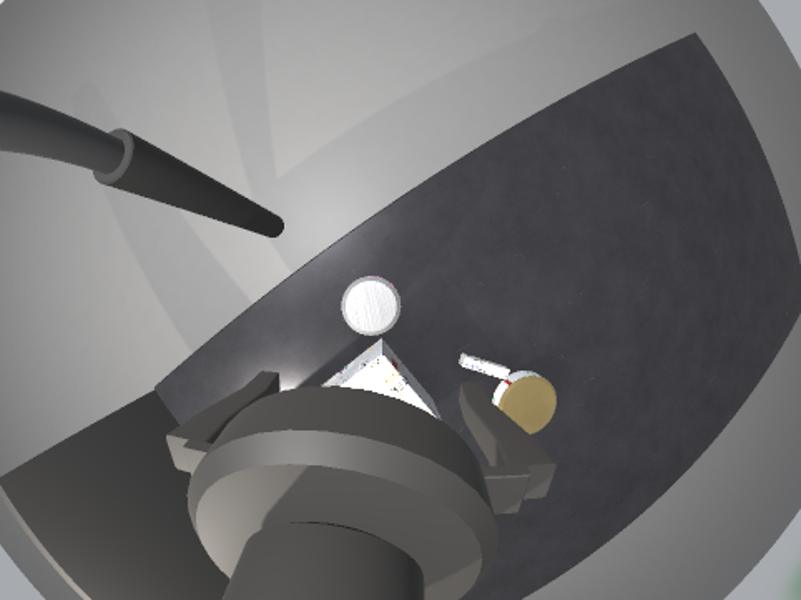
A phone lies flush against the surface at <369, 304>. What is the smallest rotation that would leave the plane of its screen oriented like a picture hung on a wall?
90°

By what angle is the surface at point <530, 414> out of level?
0°

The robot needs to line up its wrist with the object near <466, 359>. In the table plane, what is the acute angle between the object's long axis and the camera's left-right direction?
19°

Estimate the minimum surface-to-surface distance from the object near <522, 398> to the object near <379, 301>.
17.6 cm

